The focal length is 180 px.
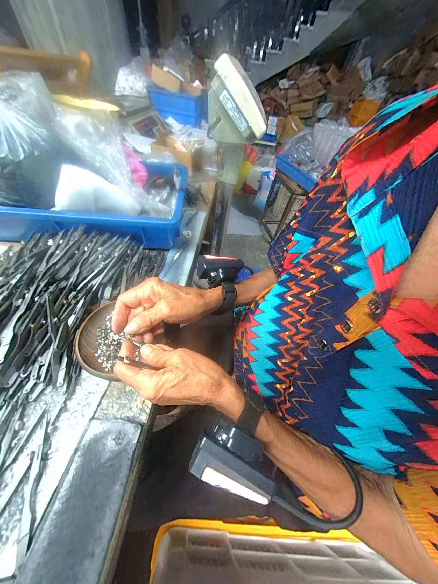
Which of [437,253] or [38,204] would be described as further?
[38,204]

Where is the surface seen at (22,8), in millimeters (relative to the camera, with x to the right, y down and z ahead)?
(-783, -1129, 735)

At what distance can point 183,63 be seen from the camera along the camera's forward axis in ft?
4.699

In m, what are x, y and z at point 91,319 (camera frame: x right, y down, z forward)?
(-0.180, 0.039, 0.261)

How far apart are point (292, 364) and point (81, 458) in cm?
24.1

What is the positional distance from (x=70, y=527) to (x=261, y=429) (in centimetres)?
17.9

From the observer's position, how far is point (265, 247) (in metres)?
1.509

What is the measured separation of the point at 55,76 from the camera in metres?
0.736

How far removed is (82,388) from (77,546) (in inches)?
5.03

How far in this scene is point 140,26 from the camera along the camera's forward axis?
1657mm

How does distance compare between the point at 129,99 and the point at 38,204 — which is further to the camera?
the point at 129,99

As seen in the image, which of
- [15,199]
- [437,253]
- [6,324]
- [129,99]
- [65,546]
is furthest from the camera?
[129,99]

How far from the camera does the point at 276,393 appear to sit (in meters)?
0.244

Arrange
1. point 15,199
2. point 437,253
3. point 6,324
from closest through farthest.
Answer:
point 437,253 → point 6,324 → point 15,199

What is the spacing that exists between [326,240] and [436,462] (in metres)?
0.178

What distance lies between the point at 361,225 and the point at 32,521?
1.208 ft

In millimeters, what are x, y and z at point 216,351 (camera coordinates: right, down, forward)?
(-5, 123, 379)

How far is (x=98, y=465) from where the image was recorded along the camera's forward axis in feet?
0.592

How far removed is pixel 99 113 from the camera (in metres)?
0.290

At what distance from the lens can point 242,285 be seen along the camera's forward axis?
0.966 feet

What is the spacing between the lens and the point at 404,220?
0.126m

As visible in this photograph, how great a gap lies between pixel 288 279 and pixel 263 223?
5.353 feet

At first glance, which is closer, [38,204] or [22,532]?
[22,532]
